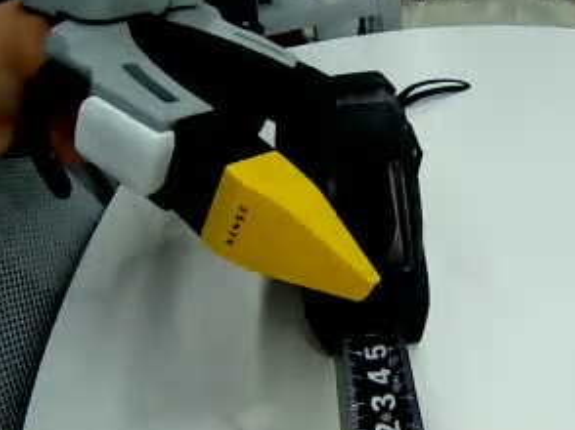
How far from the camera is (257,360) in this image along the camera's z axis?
0.160m

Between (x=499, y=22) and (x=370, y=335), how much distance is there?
361.5cm

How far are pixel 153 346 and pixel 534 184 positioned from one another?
21.5 centimetres

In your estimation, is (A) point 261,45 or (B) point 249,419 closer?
(B) point 249,419

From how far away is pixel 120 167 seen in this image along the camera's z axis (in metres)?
0.112

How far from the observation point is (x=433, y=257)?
178 millimetres

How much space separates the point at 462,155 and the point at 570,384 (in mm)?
155

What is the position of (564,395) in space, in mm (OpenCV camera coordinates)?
(95, 63, 111)

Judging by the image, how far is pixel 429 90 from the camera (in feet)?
0.979

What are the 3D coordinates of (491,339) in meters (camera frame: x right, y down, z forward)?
(0.077, 0.047, 0.139)

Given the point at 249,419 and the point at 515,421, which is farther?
the point at 249,419

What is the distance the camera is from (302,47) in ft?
1.568

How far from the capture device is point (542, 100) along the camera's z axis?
27.2cm

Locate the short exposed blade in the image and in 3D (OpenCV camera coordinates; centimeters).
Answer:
[382, 409], at (2.8, 6.0, 11.5)

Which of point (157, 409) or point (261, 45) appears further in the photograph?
point (261, 45)

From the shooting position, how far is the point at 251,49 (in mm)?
175

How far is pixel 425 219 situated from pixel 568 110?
0.173m

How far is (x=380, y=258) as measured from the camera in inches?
4.99
